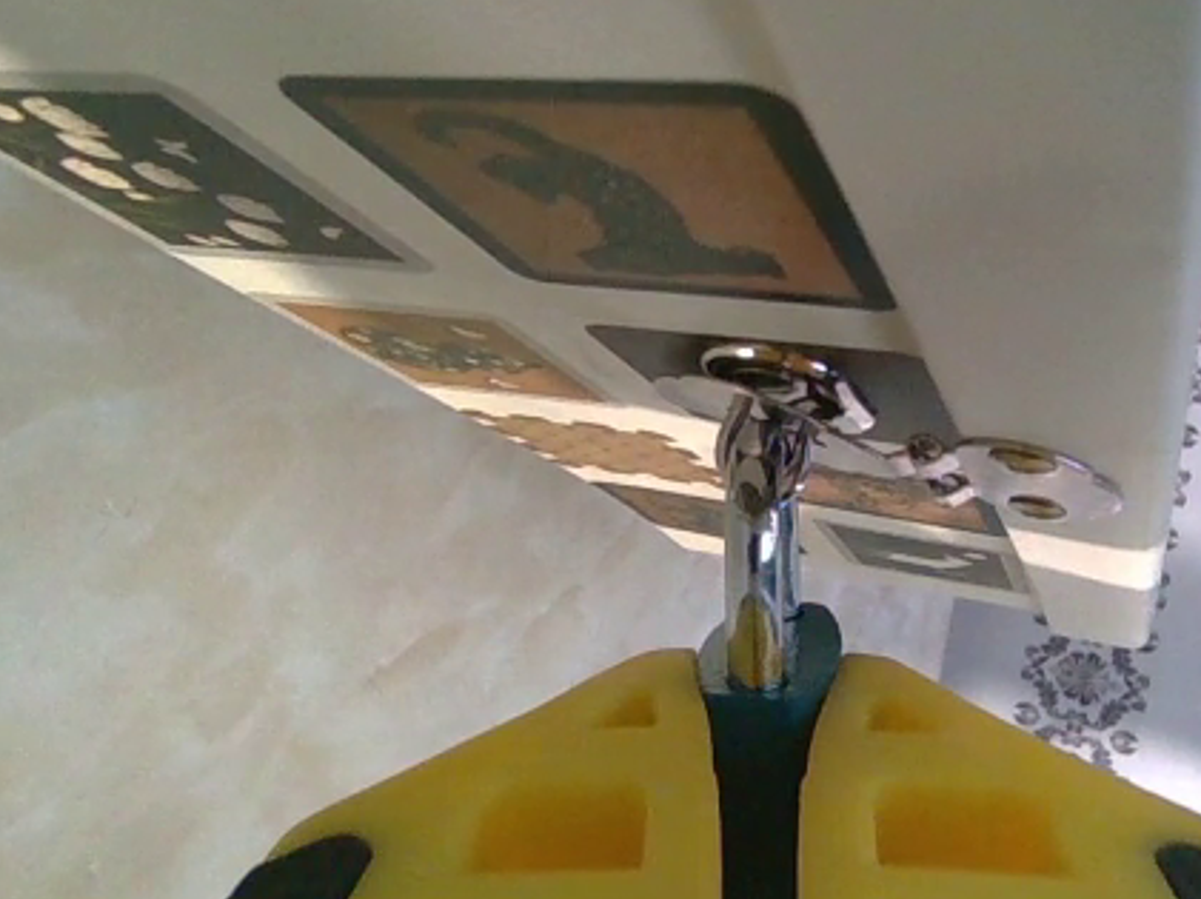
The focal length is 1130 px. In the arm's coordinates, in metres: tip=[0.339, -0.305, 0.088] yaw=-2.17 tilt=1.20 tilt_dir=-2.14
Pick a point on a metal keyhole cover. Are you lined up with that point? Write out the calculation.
Metal keyhole cover: pixel (1014, 466)
Going straight down, the gripper lands at: (138, 533)
Offset right in the image ≈ 0.016 m
Offset up in the image ≈ 0.019 m
Image right, in the arm's axes = (cos(yaw), sin(yaw)) = (cos(-2.17), sin(-2.17)) = (-0.564, -0.826)
Image up, in the arm's axes = (-sin(yaw), cos(yaw)) = (0.826, -0.564)
Move = offset right × image right + offset up × image up = 0.016 × (-0.564, -0.826) + 0.019 × (0.826, -0.564) = (0.007, -0.024) m
Target = tip + move = (0.339, -0.305) + (0.007, -0.024) = (0.346, -0.329) m
Distance to move = √(0.007² + (-0.024)²) = 0.025 m
Lined up (within 0.02 m)? 0.025 ≥ 0.02, so no
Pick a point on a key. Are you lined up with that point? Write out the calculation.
Key: pixel (763, 575)
Going straight down, the gripper lands at: (138, 533)
Offset right in the image ≈ -0.001 m
Offset up in the image ≈ 0.015 m (as if seen from straight overhead; perspective puts the point's pixel below the landing spot)
Image right, in the arm's axes = (cos(yaw), sin(yaw)) = (cos(-2.17), sin(-2.17)) = (-0.564, -0.826)
Image up, in the arm's axes = (-sin(yaw), cos(yaw)) = (0.826, -0.564)
Move = offset right × image right + offset up × image up = -0.001 × (-0.564, -0.826) + 0.015 × (0.826, -0.564) = (0.013, -0.008) m
Target = tip + move = (0.339, -0.305) + (0.013, -0.008) = (0.352, -0.313) m
Distance to move = √(0.013² + (-0.008)²) = 0.015 m
Lined up (within 0.02 m)? 0.015 < 0.02, so yes
